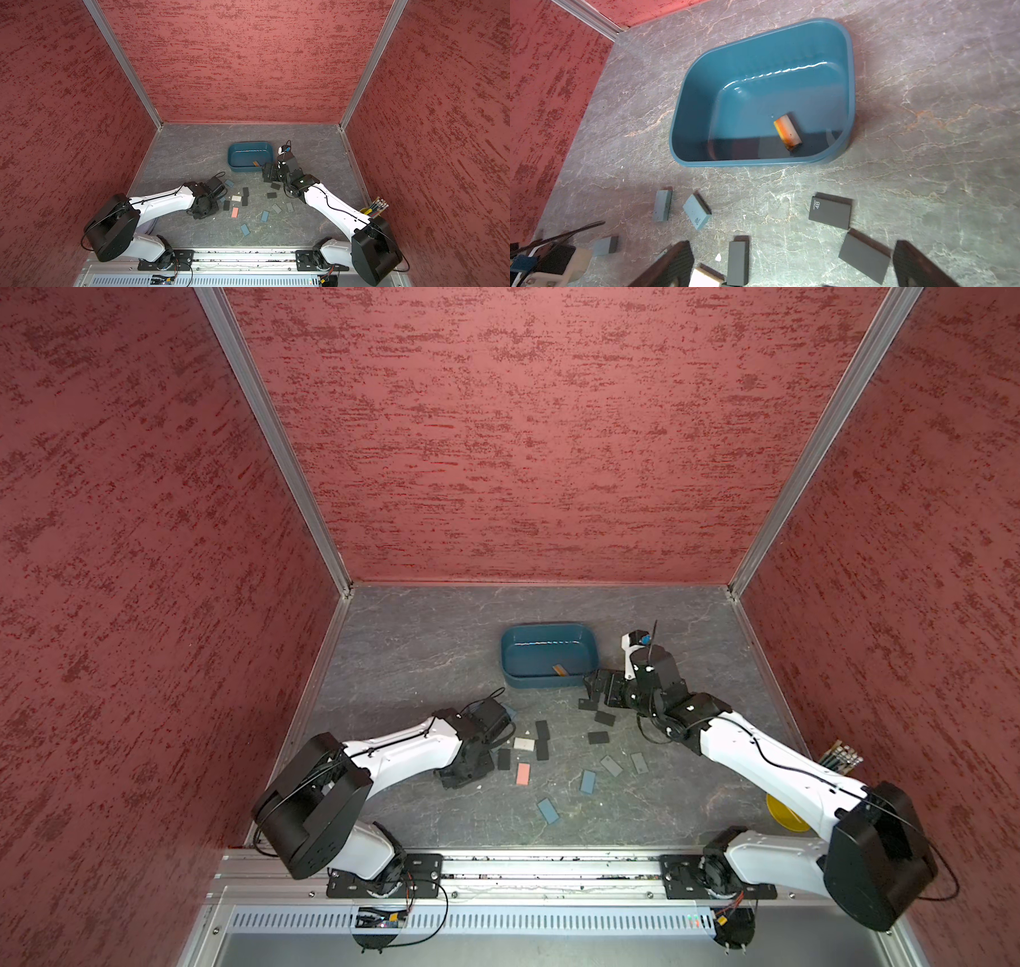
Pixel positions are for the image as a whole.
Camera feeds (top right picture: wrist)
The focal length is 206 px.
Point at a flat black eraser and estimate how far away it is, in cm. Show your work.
Location: (831, 212)
Endpoints: (810, 205), (851, 214)
Size in pixels = sqrt((851 - 810)^2 + (214 - 205)^2) = 42 px
Physical size ≈ 4.5 cm
Distance = focal length * physical size / size in pixels = 206 * 4.5 / 42 = 22.1 cm
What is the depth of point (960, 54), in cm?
23.4
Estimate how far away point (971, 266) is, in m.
0.18
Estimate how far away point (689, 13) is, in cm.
48.9
